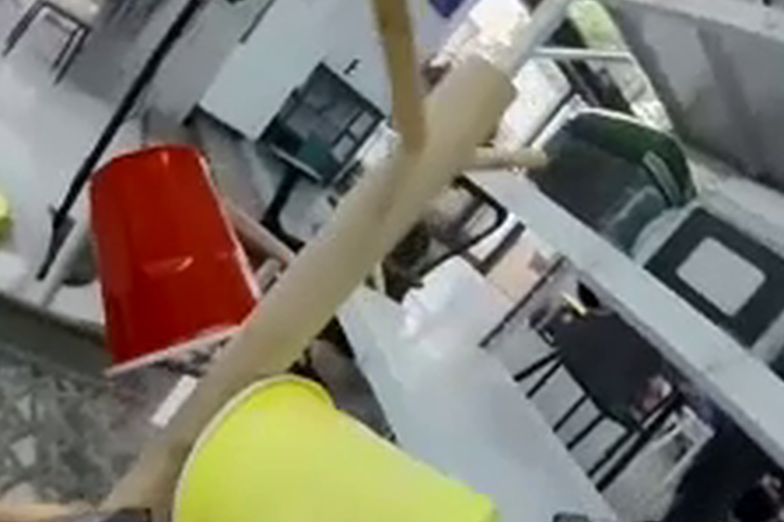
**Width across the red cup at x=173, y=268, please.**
49 mm.

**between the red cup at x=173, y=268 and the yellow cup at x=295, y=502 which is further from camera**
The red cup.

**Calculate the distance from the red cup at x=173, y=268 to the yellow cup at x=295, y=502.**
90 mm.

